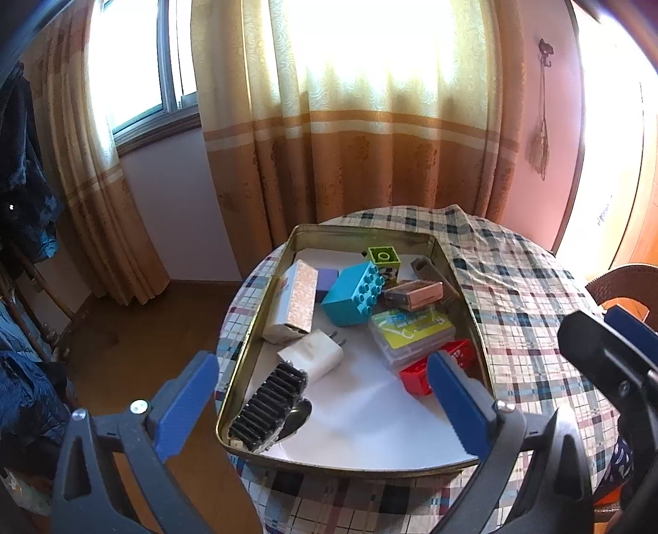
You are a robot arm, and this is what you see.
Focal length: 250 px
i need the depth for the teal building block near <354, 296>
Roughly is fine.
Estimated at 23 centimetres.
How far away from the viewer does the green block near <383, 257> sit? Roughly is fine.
28 centimetres or so.
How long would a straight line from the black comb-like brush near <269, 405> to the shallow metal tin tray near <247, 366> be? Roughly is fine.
It comes to 5 centimetres.
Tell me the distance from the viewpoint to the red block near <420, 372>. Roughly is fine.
Maybe 18 centimetres.
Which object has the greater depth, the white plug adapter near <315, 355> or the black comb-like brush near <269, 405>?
The white plug adapter is the farther one.
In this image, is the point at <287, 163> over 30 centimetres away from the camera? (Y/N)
Y
